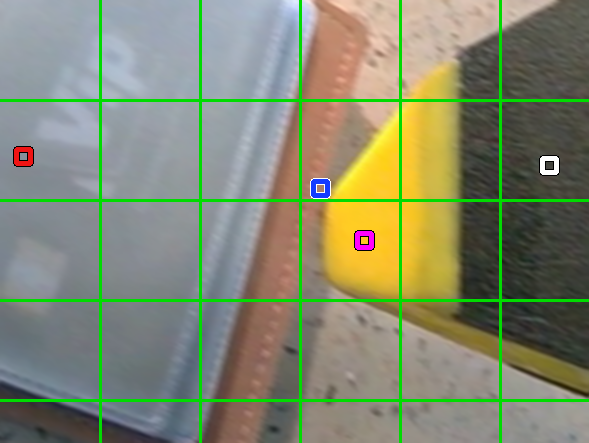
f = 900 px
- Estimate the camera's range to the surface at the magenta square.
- Approximately 132 mm.
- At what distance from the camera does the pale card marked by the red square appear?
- Approximately 142 mm.
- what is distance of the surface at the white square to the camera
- Approximately 110 mm.
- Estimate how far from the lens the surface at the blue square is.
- Approximately 186 mm.
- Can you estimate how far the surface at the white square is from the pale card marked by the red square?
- Approximately 81 mm.
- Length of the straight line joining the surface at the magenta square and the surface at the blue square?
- Approximately 55 mm.
